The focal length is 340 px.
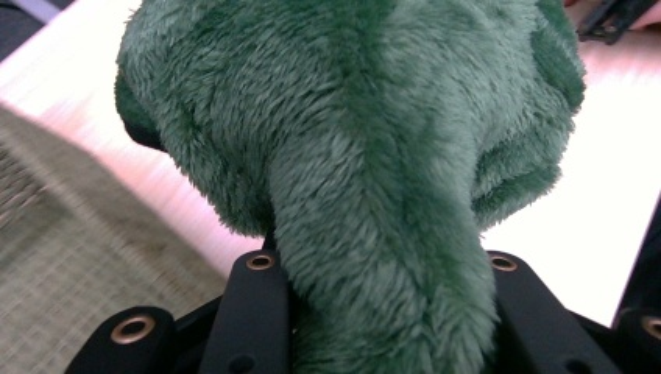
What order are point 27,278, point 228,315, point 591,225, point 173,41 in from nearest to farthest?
point 228,315 < point 173,41 < point 27,278 < point 591,225

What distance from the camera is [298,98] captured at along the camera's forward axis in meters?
0.073

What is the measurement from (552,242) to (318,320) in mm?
301

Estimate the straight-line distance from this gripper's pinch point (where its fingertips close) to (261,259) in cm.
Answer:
4.3

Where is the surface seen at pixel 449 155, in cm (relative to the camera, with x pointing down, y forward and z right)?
(-0.7, 7.1, 2.5)

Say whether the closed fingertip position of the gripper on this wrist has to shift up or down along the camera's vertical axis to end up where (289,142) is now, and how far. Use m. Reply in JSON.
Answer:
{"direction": "up", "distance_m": 0.017}

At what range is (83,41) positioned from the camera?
1.163 ft

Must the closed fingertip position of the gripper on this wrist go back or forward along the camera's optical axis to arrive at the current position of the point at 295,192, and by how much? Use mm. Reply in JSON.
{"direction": "back", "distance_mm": 40}

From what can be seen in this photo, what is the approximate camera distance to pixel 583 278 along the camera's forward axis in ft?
0.937

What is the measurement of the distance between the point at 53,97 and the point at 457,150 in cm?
40.6

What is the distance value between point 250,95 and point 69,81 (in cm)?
37.0

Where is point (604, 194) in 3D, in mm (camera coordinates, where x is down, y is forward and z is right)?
(6, 310, 253)

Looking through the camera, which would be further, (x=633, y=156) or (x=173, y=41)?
(x=633, y=156)

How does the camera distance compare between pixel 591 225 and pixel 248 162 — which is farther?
pixel 591 225

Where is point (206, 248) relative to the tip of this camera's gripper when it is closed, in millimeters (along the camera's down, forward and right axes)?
(44, 173, -115)

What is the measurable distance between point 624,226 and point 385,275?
347 mm

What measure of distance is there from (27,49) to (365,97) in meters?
0.446

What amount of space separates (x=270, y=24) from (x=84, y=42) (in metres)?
0.388

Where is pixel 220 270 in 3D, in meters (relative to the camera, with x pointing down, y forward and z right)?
(0.069, 0.280, -0.091)

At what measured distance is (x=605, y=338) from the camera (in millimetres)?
65

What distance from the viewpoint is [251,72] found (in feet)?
0.251

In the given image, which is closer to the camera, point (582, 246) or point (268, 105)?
point (268, 105)

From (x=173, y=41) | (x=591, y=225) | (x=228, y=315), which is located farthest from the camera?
(x=591, y=225)

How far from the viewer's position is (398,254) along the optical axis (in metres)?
0.064

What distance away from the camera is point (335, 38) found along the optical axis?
0.239 ft

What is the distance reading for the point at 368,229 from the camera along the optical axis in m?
0.066

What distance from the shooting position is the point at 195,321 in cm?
7.1
